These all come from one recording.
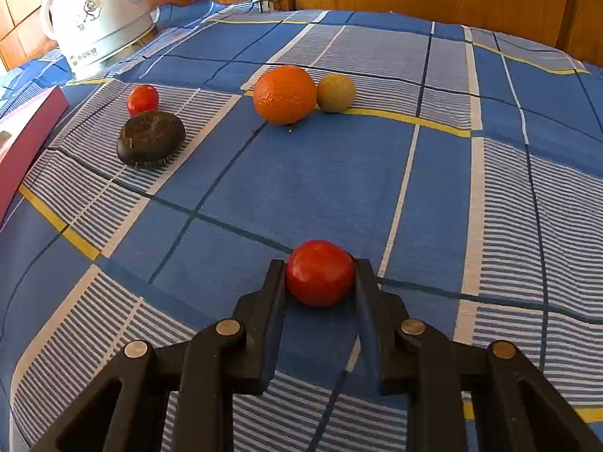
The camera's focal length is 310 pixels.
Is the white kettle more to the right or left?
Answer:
left
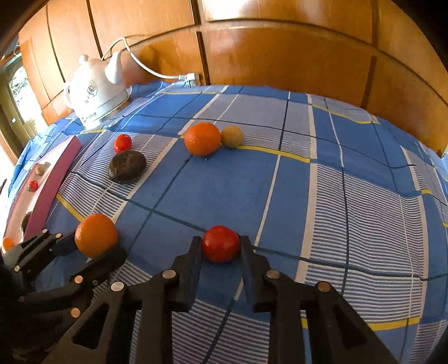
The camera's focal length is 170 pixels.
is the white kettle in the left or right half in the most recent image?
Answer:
left
